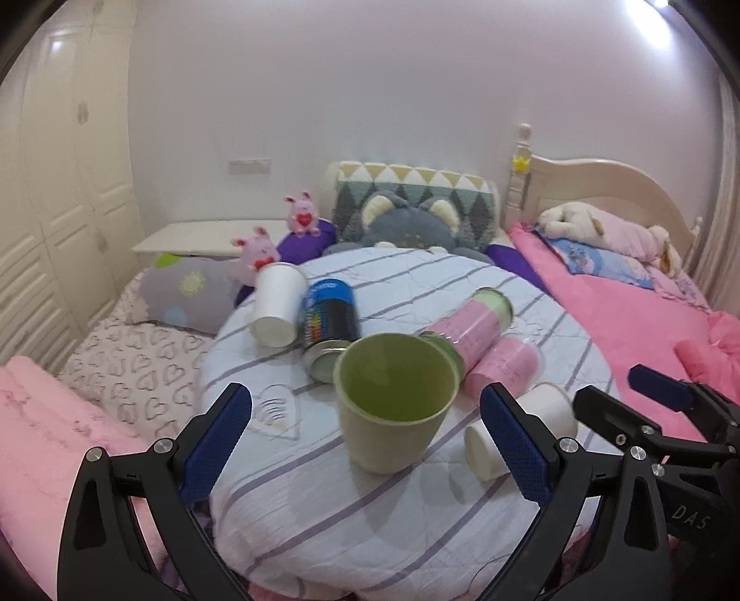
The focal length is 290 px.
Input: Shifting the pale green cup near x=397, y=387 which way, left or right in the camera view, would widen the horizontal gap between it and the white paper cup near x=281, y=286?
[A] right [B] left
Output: A
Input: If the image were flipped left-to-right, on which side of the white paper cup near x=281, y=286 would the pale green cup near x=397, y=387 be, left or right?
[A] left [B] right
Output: A
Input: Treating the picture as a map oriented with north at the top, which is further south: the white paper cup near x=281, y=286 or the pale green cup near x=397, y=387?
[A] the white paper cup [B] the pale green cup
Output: B
